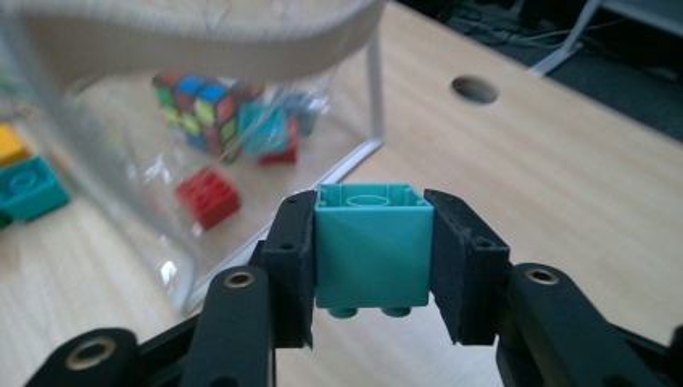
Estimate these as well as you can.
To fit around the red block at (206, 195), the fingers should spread 0.032 m.
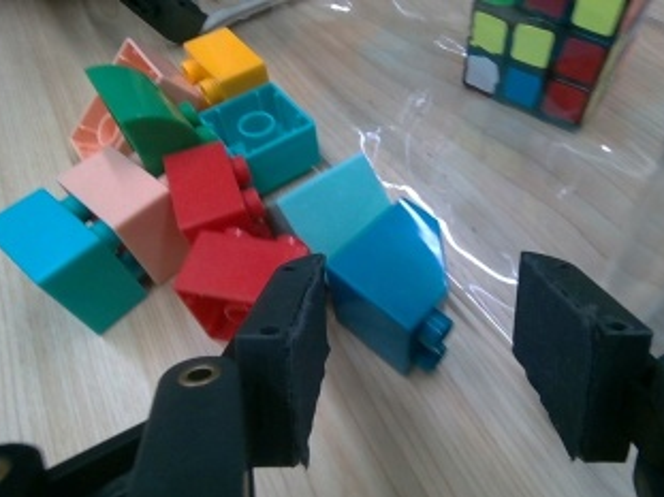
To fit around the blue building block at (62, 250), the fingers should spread 0.022 m.
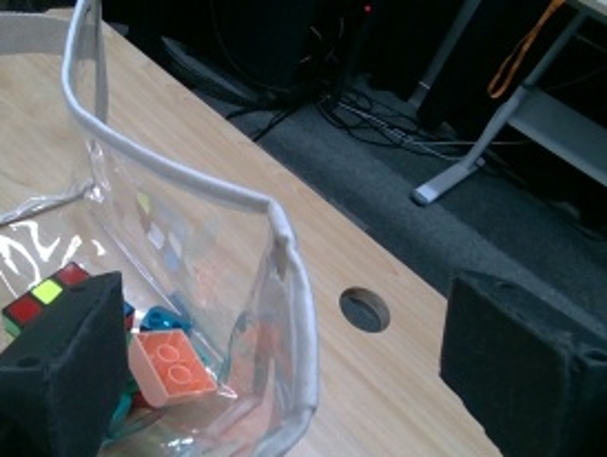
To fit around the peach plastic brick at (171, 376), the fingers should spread 0.035 m.
